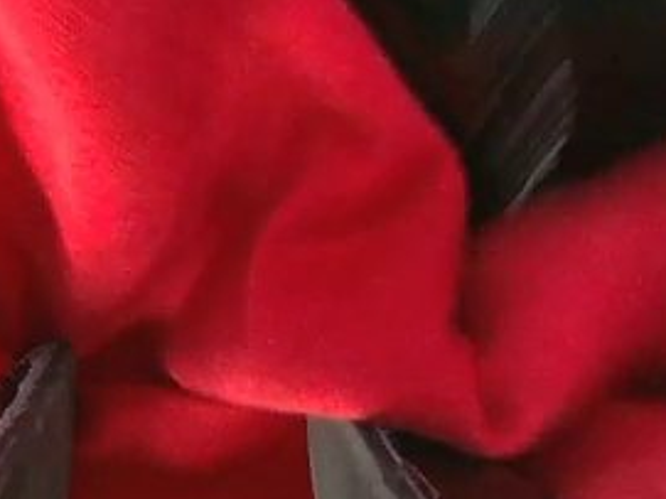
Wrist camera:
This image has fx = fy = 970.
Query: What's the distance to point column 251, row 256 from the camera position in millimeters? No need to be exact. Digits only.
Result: 117
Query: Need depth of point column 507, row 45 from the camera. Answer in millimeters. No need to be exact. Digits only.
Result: 114
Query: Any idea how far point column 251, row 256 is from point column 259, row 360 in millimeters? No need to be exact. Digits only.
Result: 13
